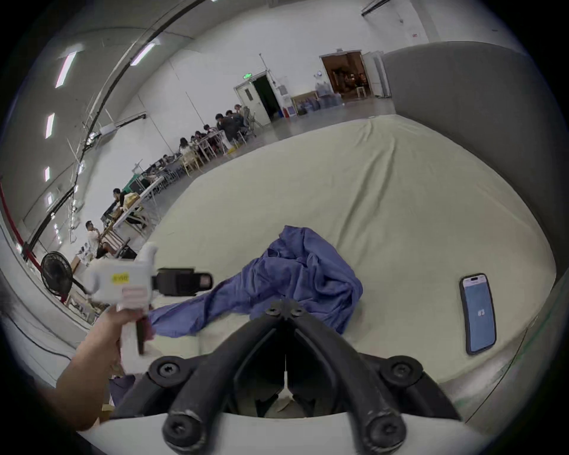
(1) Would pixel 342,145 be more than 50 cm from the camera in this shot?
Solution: yes
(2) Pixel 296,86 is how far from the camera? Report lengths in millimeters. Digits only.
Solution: 4713
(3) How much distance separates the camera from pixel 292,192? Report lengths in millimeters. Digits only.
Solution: 607
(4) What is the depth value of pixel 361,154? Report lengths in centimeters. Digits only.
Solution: 62.5
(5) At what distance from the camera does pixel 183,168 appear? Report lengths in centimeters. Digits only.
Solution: 471.4
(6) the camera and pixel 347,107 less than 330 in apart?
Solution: yes
